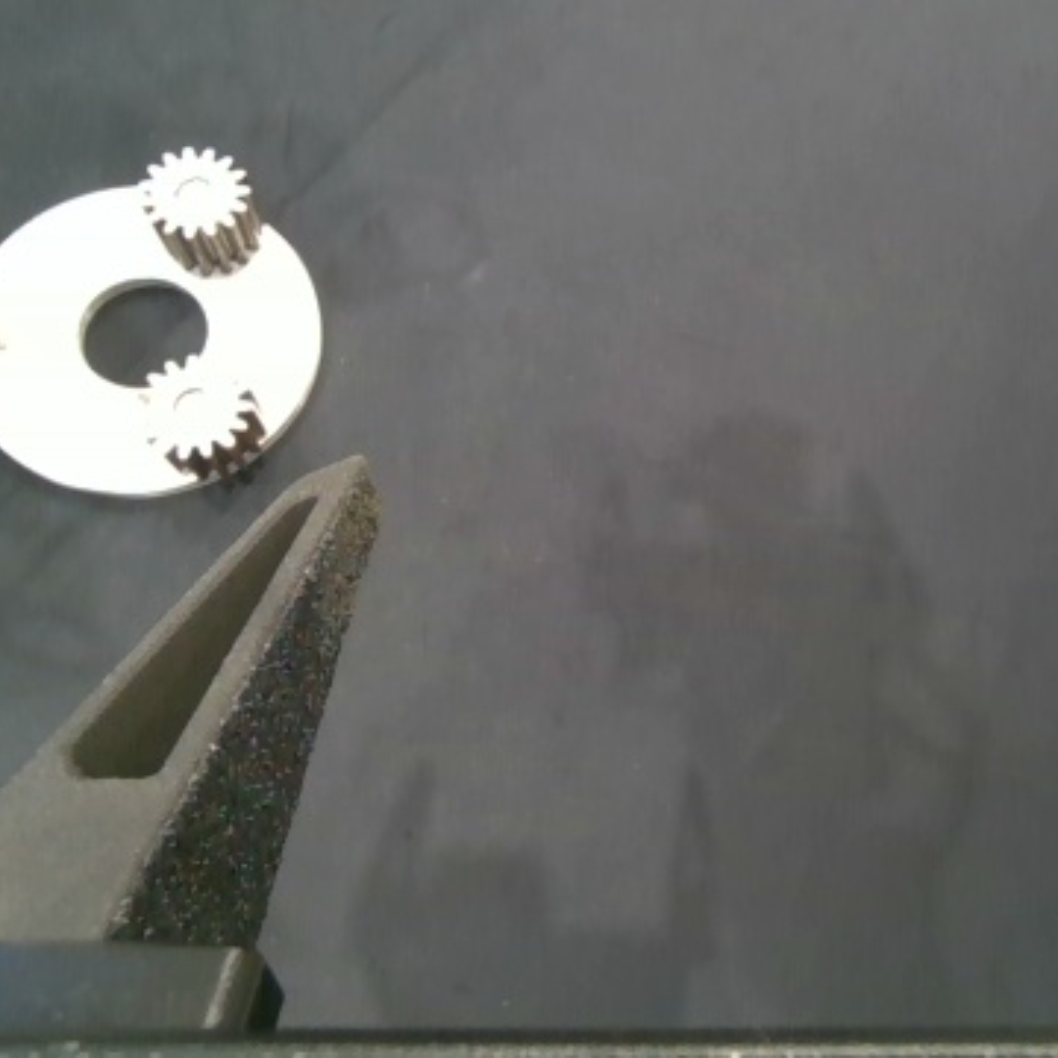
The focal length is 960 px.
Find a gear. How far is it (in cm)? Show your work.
Pixel: (195, 195)
Edge pixels: (157, 226), (252, 195)
Span in the image = √((252 − 157)² + (226 − 195)²) = 100 px
Real span ≈ 3.8 cm
Depth = focal length × real span / span in the image = 960 × 3.8 / 100 = 36.5 cm
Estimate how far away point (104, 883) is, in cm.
6.7
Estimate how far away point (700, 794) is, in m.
0.374
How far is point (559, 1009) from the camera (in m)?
0.345
